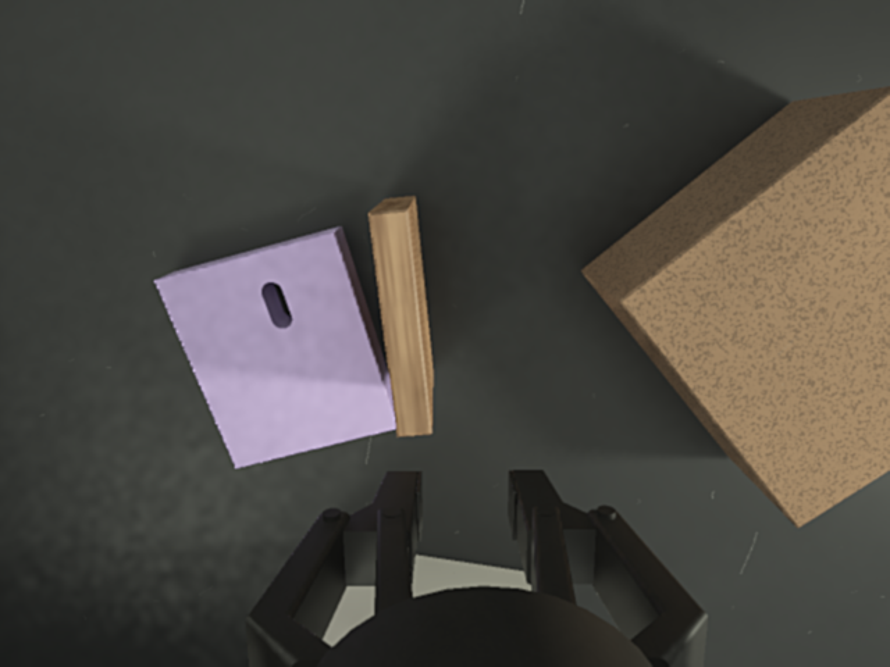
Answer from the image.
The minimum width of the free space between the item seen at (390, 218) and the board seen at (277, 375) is 0.008 m.
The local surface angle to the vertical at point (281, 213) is 90°.
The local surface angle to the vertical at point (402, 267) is 90°.
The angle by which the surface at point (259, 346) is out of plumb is 90°.
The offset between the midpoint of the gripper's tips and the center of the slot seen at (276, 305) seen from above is 0.083 m.
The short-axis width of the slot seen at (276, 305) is 0.009 m.
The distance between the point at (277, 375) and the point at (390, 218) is 0.097 m.
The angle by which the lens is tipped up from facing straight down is 18°.
